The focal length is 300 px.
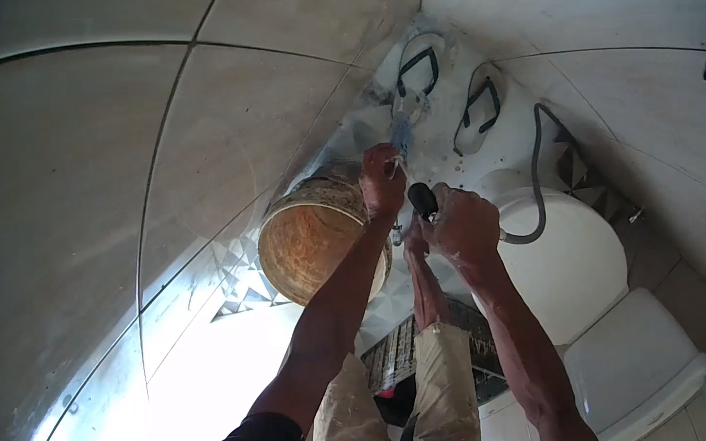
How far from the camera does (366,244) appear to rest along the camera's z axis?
0.434m

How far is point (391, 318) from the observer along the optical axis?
3.897 feet

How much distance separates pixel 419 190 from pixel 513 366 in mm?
264

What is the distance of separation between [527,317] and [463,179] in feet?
2.052

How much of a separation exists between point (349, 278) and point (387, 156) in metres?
0.214

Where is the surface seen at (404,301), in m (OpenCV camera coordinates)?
(0.202, 0.326, 1.156)

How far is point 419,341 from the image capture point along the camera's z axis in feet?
2.011

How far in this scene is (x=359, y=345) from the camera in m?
1.299

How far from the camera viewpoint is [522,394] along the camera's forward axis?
11.32 inches

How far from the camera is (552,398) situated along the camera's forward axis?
25.2 centimetres

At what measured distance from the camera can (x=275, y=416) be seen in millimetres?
244

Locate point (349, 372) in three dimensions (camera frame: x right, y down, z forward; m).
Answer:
(-0.013, 0.371, 0.659)

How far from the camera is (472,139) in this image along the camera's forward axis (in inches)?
31.67

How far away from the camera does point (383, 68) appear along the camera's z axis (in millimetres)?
756

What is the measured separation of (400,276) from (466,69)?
75.5cm

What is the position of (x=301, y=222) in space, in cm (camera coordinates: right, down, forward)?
(-16.1, 0.8, 92.9)
